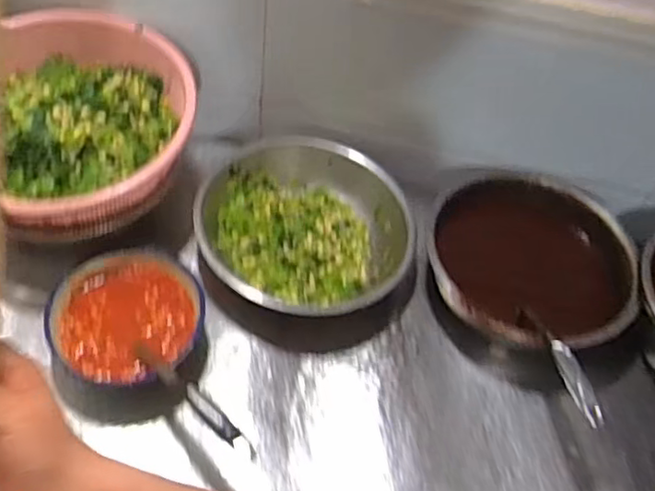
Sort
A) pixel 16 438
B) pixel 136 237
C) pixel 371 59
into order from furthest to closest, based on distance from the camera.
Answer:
pixel 371 59, pixel 136 237, pixel 16 438

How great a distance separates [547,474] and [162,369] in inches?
18.12

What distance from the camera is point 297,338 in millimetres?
853

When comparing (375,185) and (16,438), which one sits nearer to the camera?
(16,438)

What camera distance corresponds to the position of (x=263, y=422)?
30.31 inches

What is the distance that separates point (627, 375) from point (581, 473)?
0.543 feet

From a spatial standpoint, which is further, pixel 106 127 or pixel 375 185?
pixel 375 185

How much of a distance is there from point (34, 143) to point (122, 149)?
10.9cm

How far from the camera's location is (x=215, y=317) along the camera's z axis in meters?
0.843

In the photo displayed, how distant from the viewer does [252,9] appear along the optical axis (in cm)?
86.0

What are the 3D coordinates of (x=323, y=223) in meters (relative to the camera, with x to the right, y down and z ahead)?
(-0.006, -0.033, 0.934)

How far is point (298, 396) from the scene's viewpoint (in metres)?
0.792

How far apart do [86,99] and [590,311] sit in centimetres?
71.3

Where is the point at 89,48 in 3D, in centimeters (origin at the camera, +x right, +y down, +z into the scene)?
(-35.2, -29.2, 91.8)

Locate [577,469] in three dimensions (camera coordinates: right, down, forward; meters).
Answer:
(0.292, 0.262, 0.762)

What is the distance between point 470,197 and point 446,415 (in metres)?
0.339

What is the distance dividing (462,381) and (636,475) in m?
0.220

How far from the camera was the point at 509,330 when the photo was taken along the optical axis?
774 mm

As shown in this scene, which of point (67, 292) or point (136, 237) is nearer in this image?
point (67, 292)

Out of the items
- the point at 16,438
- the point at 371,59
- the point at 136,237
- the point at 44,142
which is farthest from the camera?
the point at 371,59

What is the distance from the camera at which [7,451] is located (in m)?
0.378

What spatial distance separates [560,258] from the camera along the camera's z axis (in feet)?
2.898

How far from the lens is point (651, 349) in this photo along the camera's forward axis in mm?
850
